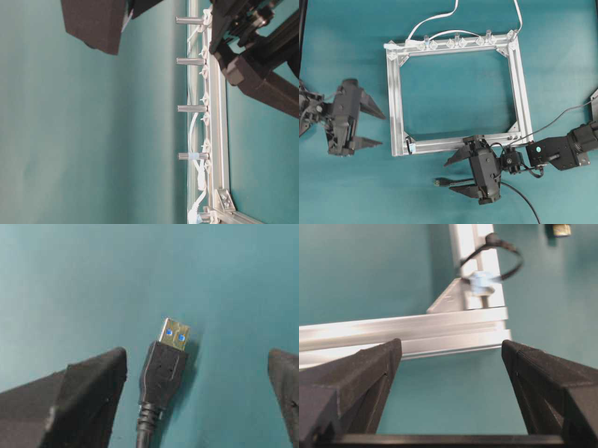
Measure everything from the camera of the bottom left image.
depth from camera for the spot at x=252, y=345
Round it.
0.22 m.
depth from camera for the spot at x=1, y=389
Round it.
0.22 m.
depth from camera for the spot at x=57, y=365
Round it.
0.22 m.
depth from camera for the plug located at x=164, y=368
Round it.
0.21 m.
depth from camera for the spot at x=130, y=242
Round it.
0.25 m.
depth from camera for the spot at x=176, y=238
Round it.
0.25 m.
